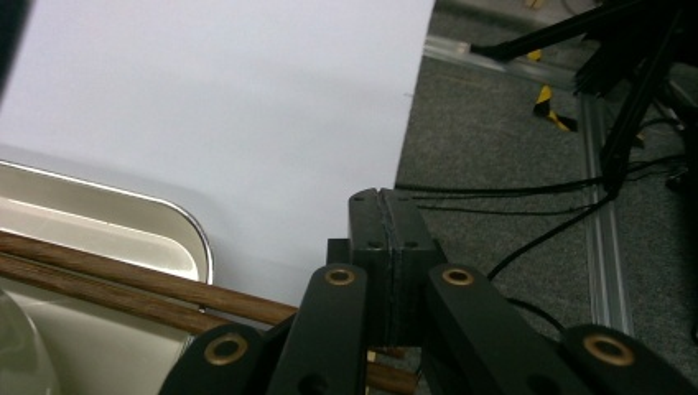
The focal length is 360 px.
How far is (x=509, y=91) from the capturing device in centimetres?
106.3

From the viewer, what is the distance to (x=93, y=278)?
0.119 metres

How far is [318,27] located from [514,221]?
81.6 centimetres

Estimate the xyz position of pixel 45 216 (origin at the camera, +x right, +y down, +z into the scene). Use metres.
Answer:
(-0.114, 0.007, 0.134)

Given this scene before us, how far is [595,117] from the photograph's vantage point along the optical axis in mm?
1042

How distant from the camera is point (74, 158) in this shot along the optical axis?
14.8cm

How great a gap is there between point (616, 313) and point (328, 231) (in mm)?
934

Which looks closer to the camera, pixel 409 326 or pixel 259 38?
pixel 409 326

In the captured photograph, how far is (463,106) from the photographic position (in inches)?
40.23

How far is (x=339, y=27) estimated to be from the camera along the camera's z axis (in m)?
0.199

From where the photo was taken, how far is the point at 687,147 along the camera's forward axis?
3.315 feet

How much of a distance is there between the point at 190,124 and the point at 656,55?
113.7 centimetres

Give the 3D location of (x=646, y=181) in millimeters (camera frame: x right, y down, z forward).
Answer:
(817, -42, 972)

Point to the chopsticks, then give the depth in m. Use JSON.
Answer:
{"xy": [124, 277], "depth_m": 0.113}

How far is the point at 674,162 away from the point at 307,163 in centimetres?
128.2

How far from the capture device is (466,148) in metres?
0.958

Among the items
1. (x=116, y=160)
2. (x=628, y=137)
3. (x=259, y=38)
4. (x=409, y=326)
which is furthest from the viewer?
(x=628, y=137)

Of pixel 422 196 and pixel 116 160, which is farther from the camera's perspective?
pixel 422 196
